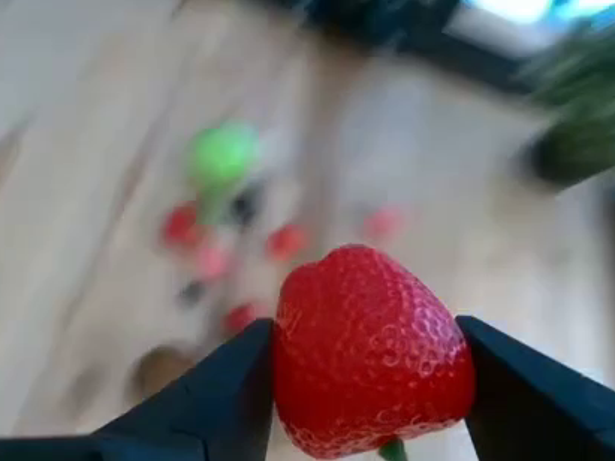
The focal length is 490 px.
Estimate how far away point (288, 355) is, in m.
0.093
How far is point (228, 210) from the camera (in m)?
0.428
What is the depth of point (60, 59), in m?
0.449
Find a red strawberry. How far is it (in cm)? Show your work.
Pixel: (364, 352)
Opposite edges: (277, 311), (456, 423)
Apparent size = sqrt((456 - 277)^2 + (423 - 311)^2) = 211 px
Real size ≈ 4.1 cm
Distance = focal length * real size / apparent size = 490 * 4.1 / 211 = 9.5 cm
